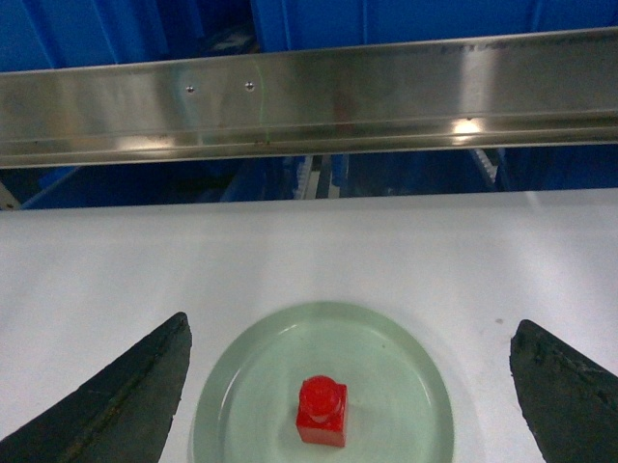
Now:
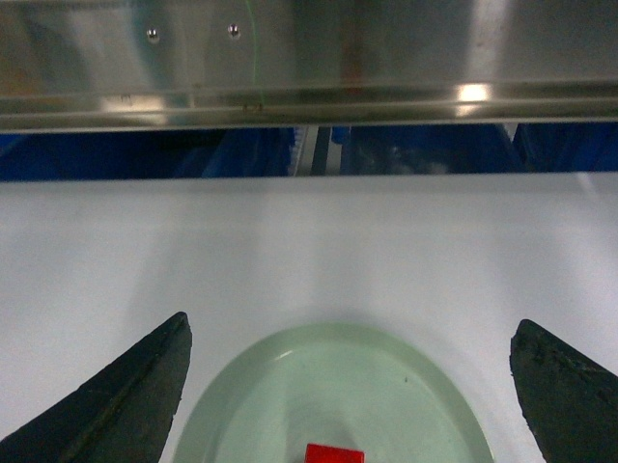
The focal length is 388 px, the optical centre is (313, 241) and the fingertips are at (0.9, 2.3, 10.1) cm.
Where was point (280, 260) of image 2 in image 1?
[285, 260]
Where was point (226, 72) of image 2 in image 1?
[242, 116]
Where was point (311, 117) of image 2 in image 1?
[309, 148]
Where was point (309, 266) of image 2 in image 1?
[309, 264]
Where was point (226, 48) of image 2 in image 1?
[242, 98]
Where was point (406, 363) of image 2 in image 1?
[384, 333]
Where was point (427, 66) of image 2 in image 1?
[409, 108]
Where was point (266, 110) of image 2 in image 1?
[272, 144]
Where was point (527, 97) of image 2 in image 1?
[502, 129]
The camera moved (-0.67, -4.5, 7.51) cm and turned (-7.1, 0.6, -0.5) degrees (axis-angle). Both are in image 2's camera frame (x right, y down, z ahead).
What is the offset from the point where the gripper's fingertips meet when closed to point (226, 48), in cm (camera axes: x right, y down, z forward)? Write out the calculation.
Same point in image 1: (242, 98)
Lens distortion: small
Corrected for the turn = (242, 98) rotated by (7.1, -0.6, 0.5) degrees = (235, 39)
Disparity in x = 235 - 226 = 9 px, too small to triangulate
Depth by eye ≈ 26.4 cm
Right of the camera ≈ -5.9 cm
Down from the camera ≈ -13.3 cm
Offset = (right, down, depth) - fingertips = (-5.9, -13.3, 26.4) - (0.9, 2.3, 10.1) = (-6.8, -15.6, 16.3) cm
Would the fingertips close on that exact spot? no
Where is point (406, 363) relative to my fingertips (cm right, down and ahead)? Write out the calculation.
Same point in image 1: (384, 333)
Lens distortion: small
Corrected for the turn = (384, 333) rotated by (7.1, -0.6, 0.5) degrees = (378, 284)
Disparity in y = 284 - 363 = -79 px
Pixels from centre = 284 - 241 = 43 px
Depth = (focal length · move down - pixels from centre · move ahead) / disparity = (388 · (-4.5) - 43 · 7.51) / (-79) = (-1746 - 322.93) / (-79) = -2068.93 / (-79) = 26.2 cm
Right of the camera = (x - centre x) · depth / focal length = (406 - 313) · 26.2 / 388 = 6.3 cm
Down from the camera = (y - centre y) · depth / focal length = (363 - 241) · 26.2 / 388 = 8.2 cm
Offset = (right, down, depth) - fingertips = (6.3, 8.2, 26.2) - (0.9, 2.3, 10.1) = (5.4, 5.9, 16.1) cm
Would the fingertips close on that exact spot? no
